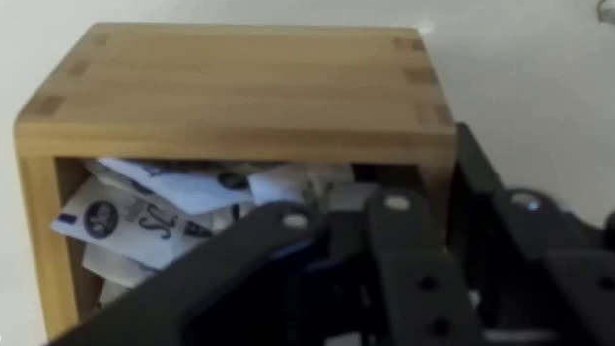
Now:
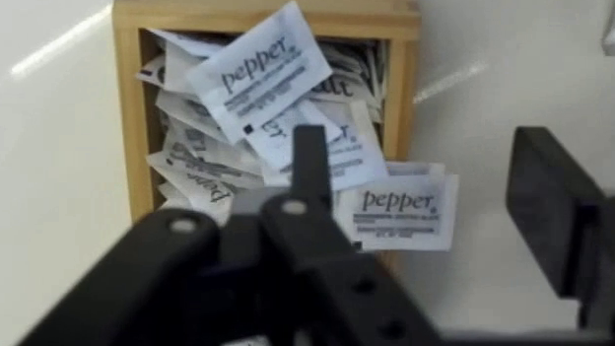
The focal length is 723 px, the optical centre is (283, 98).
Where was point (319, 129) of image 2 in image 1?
moved
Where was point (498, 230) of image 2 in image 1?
hidden
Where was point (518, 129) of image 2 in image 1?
moved
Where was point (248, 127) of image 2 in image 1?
moved
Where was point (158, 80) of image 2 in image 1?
moved
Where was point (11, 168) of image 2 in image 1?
out of view
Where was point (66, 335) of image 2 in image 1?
on the gripper
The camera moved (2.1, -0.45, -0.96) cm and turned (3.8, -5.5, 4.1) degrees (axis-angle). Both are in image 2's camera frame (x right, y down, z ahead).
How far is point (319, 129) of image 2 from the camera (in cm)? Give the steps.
Match in image 1: it moved, so can't triangulate
Depth by eye ≈ 16.0 cm
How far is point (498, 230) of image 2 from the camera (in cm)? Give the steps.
Match in image 1: hidden, so can't triangulate
Depth by eye ≈ 30.2 cm
